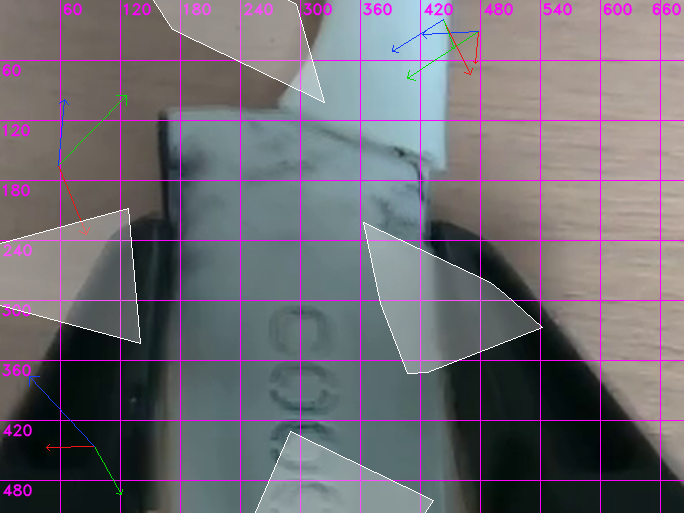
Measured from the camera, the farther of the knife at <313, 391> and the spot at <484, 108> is the spot at <484, 108>.
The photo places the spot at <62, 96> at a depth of 5.5 inches.
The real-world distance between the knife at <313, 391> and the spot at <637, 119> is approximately 3.4 inches.
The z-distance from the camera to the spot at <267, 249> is 5.1 inches.
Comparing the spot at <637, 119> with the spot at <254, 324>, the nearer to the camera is the spot at <254, 324>.
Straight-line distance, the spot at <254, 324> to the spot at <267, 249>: 0.5 inches.
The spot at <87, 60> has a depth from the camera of 5.6 inches.
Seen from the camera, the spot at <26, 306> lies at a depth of 5.0 inches.
